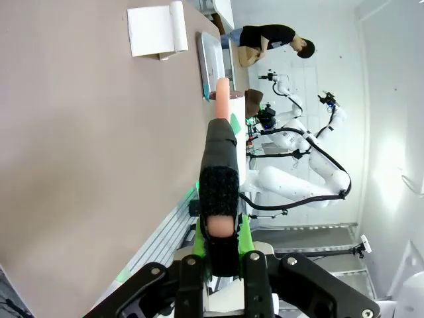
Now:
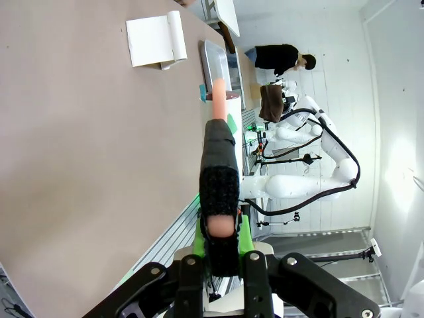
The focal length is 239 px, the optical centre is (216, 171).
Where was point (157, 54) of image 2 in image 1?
[158, 45]
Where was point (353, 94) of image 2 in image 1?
[344, 91]
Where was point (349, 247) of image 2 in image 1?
[336, 242]
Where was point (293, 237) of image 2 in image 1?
[280, 230]
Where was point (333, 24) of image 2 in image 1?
[328, 21]
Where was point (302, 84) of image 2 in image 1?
[294, 78]
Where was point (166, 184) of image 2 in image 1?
[162, 177]
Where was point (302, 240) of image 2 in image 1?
[289, 234]
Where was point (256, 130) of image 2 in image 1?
[247, 123]
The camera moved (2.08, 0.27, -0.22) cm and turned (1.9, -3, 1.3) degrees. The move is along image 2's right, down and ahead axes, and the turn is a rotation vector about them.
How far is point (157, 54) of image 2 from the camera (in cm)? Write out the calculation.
Same point in image 1: (158, 45)
Lens distortion: too large to triangulate
Estimated depth ≈ 43.2 cm
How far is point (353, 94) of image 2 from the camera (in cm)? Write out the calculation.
Same point in image 1: (344, 91)
Lens distortion: too large to triangulate
Estimated depth ≈ 328.0 cm
